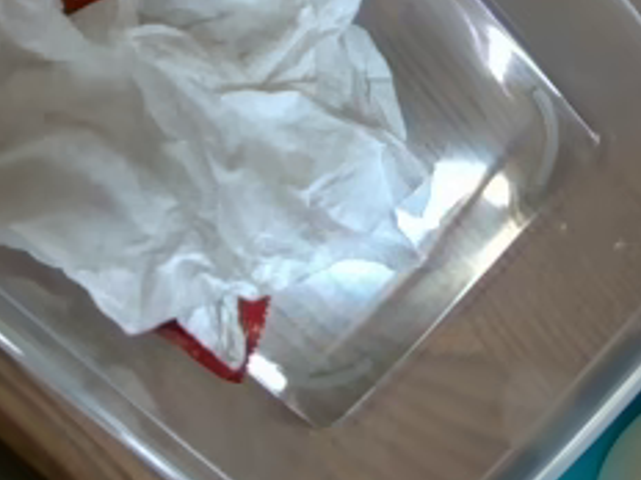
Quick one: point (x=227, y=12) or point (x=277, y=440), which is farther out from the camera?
point (x=277, y=440)
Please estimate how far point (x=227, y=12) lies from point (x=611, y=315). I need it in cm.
around 19.8 cm
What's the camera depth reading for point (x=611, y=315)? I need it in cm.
around 36.4 cm
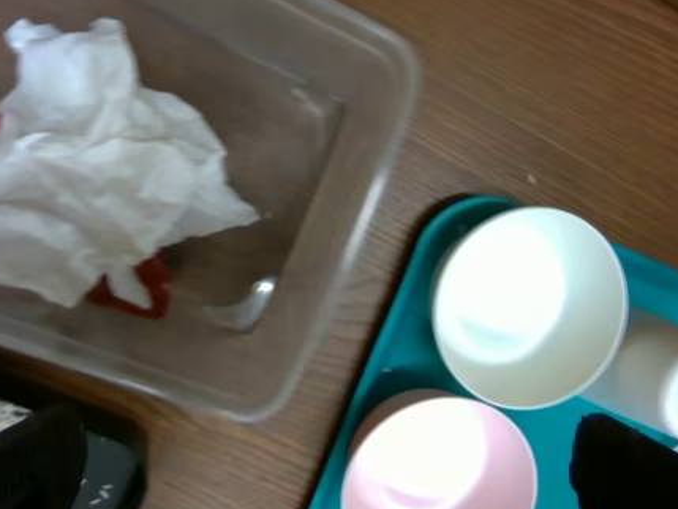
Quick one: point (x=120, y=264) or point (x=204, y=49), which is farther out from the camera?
point (x=204, y=49)
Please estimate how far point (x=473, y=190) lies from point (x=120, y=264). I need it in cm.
around 22.2 cm
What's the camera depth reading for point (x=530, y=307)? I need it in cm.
around 33.6 cm
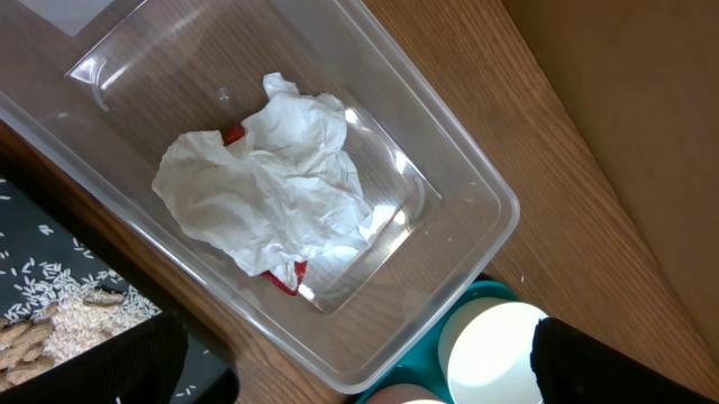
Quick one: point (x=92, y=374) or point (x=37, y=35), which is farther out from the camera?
point (x=37, y=35)
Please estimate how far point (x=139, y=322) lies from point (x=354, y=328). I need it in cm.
around 18.5 cm
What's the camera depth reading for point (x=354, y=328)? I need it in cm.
around 35.1 cm
